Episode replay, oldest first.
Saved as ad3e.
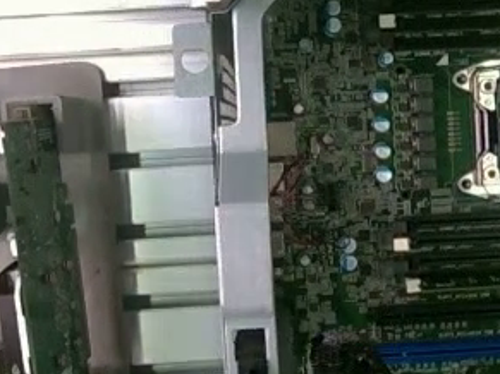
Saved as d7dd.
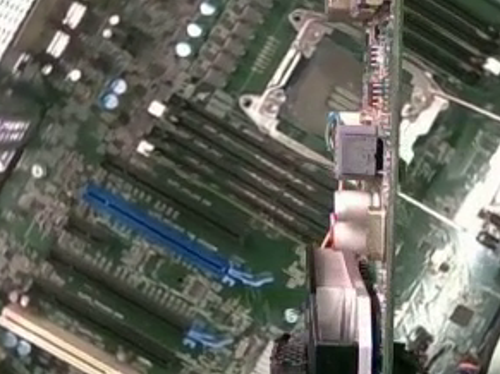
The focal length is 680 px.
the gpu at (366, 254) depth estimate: 14 cm.
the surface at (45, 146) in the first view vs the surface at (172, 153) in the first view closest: The surface at (45, 146) in the first view.
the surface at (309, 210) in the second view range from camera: 38 cm.
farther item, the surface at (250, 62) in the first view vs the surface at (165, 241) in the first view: The surface at (165, 241) in the first view.
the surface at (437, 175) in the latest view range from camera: 38 cm.
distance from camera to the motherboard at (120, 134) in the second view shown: 39 cm.
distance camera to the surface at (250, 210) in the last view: 38 cm.
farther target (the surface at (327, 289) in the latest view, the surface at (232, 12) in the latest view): The surface at (232, 12) in the latest view.
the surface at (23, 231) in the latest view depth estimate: 40 cm.
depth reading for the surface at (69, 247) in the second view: 39 cm.
